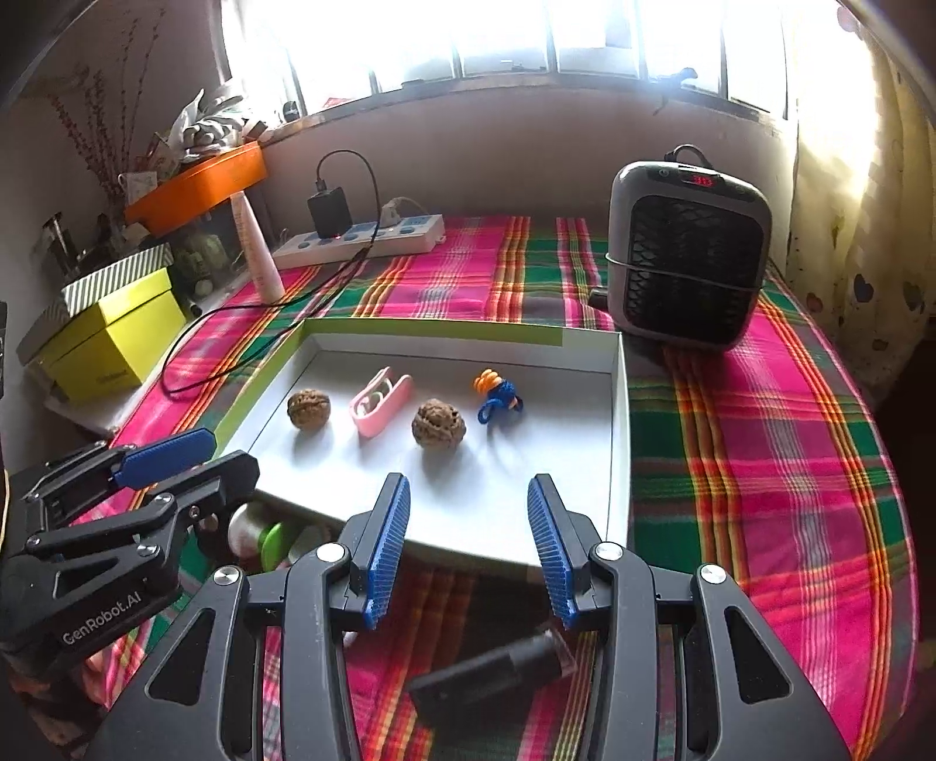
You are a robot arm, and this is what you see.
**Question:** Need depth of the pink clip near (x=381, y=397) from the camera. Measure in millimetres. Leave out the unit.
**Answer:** 224

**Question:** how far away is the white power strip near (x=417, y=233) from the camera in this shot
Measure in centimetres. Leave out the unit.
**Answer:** 39.7

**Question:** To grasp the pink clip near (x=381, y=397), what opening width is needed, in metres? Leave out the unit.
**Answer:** 0.026

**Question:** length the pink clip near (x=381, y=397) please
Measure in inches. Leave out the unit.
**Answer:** 1.8

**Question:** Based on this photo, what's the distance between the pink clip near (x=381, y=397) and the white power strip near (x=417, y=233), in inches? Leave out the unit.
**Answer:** 10.2

